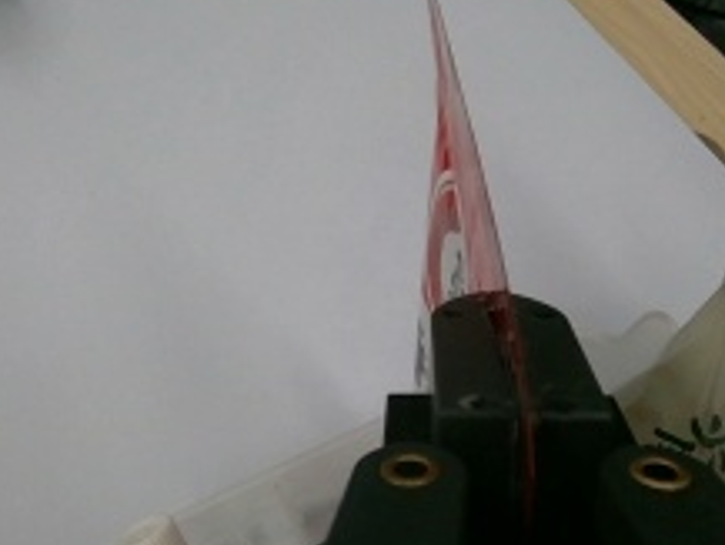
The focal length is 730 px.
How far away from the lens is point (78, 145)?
454 millimetres

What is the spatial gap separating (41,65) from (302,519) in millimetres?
345

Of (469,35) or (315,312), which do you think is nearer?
(315,312)

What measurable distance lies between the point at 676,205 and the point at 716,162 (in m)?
0.046

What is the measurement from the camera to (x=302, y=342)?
0.381m

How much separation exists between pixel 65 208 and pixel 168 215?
6.0cm

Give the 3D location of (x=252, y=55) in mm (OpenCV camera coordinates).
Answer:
(-71, -142, 486)

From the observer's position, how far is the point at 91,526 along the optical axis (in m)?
0.339

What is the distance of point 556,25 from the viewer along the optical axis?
497 millimetres

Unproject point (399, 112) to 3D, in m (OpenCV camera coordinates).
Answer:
(0.024, -0.101, 0.460)

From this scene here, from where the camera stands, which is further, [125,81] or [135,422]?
[125,81]

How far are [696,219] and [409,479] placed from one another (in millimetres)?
397

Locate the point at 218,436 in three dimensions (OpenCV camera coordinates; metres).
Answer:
(-0.069, 0.080, 0.357)

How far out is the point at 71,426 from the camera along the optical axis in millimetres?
365

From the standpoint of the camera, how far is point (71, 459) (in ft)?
1.167

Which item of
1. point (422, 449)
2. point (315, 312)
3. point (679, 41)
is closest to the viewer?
point (422, 449)

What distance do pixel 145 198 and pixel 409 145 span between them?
0.519 feet

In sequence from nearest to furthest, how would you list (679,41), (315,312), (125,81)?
(315,312) → (125,81) → (679,41)

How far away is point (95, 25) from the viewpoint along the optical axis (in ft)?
1.662

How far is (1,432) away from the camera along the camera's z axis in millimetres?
365

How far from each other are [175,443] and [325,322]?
3.76 inches

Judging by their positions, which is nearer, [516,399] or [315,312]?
[516,399]

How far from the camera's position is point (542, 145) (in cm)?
44.5
